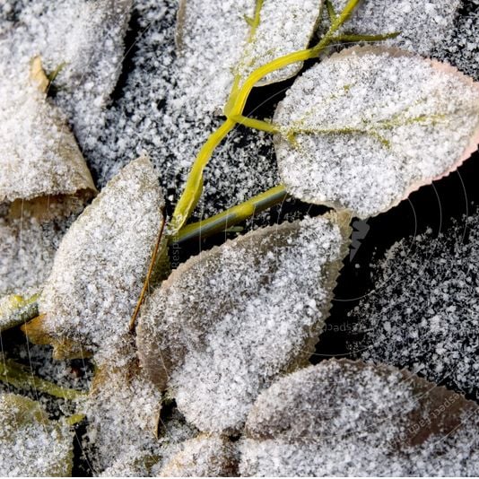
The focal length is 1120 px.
camera range to the green stem seen at (232, 215) ... 19.3 cm
